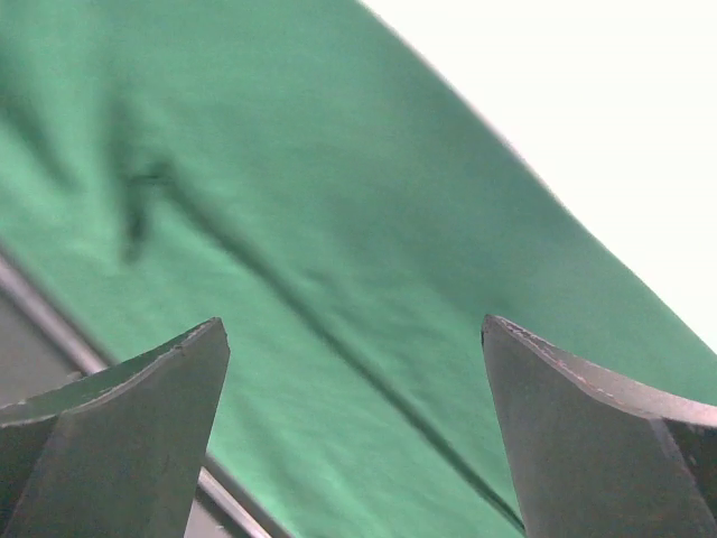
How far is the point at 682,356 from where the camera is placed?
199 millimetres

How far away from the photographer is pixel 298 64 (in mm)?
216

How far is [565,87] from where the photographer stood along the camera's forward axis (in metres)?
0.192

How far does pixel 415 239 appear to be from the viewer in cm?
21.6

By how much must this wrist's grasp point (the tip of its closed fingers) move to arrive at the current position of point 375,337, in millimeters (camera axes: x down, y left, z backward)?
(16, -10, -82)

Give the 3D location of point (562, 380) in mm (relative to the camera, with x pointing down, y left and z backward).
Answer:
(23, -43, -91)

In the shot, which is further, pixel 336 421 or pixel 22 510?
pixel 336 421

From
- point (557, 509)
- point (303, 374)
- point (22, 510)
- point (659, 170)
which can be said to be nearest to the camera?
point (22, 510)

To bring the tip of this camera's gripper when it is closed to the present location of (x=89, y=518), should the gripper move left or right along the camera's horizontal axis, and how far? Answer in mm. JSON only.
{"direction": "left", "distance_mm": 45}

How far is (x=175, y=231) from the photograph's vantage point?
253 millimetres

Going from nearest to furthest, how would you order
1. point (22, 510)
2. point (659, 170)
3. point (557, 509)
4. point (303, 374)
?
point (22, 510), point (557, 509), point (659, 170), point (303, 374)

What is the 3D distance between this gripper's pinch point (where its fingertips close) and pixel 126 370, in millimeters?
73

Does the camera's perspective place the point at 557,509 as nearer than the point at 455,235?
Yes

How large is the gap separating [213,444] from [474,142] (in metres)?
0.240

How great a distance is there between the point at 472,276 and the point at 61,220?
251mm

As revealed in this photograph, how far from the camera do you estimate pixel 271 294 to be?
24.6 centimetres

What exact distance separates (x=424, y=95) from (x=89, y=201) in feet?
0.679

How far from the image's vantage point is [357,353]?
237 millimetres

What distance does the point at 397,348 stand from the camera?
9.03 inches

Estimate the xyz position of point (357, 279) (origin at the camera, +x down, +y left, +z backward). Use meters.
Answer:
(0.003, 0.001, -0.226)

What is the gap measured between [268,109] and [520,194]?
13.2 cm

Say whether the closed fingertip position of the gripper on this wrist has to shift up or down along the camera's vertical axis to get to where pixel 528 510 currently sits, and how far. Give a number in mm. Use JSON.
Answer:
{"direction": "down", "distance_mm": 43}

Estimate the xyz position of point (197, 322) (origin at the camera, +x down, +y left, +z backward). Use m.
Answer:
(0.029, 0.098, -0.263)

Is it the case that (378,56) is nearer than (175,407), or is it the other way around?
(175,407)

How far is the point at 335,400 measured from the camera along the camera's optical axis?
0.819 ft

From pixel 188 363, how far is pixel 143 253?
0.175 meters

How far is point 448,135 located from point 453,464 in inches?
6.74
